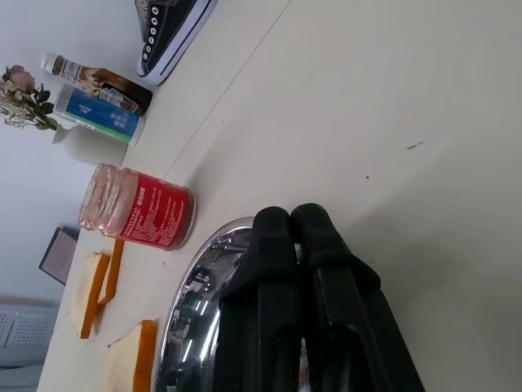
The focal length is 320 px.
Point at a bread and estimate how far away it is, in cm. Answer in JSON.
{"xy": [84, 305], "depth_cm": 44.4}
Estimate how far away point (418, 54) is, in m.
0.130
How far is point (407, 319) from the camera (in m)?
0.100
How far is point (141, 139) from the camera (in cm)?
60.2
